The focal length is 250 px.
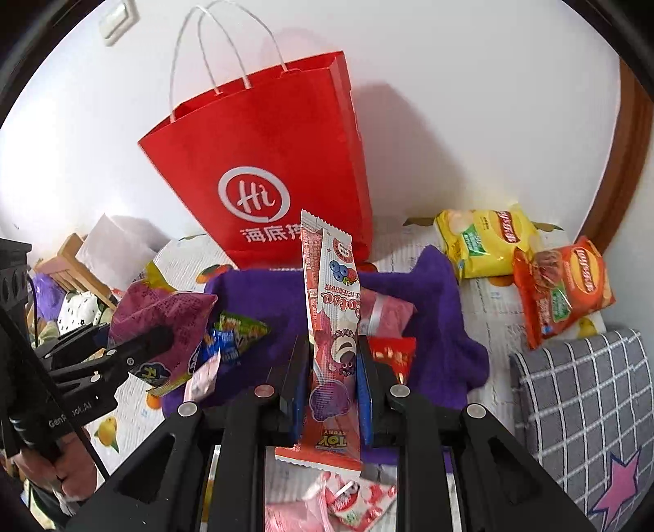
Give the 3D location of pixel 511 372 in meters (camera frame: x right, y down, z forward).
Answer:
(0.203, 0.106, 0.218)

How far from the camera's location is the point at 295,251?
34.0cm

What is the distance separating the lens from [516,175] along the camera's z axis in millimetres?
298

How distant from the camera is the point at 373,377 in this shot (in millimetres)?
86

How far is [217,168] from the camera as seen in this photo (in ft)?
0.732

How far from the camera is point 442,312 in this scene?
0.856 feet

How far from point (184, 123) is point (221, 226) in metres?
0.156

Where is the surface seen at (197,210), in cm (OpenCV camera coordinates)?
(-17.6, -9.0, 28.6)

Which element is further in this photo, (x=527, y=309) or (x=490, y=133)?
(x=490, y=133)

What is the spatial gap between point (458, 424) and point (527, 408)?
20.6 cm

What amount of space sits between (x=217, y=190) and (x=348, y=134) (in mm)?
158

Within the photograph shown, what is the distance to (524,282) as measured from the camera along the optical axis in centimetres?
24.8

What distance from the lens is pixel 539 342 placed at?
0.217 meters

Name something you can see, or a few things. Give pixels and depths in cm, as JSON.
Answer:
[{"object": "purple cloth", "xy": [441, 327], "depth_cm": 25.6}, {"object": "red paper bag", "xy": [269, 172], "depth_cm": 22.8}, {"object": "long berry snack stick", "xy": [332, 323], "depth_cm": 10.5}]

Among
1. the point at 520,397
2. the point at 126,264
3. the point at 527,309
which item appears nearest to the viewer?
the point at 520,397

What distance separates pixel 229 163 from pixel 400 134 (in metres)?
0.229

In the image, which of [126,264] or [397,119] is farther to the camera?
[126,264]

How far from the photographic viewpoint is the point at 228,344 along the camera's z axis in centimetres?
26.4
